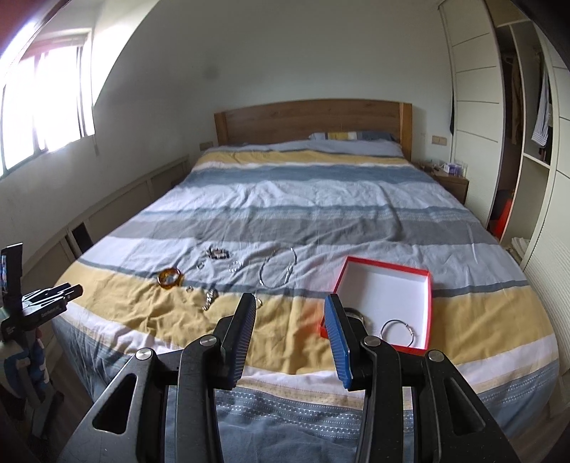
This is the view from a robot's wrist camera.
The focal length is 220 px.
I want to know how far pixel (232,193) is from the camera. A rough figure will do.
Around 1053mm
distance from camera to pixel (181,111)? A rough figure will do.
Around 1856mm
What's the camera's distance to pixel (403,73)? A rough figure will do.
Around 1339mm
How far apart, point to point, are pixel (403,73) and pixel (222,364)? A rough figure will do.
Around 2271mm
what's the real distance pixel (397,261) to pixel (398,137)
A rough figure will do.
Around 1661mm
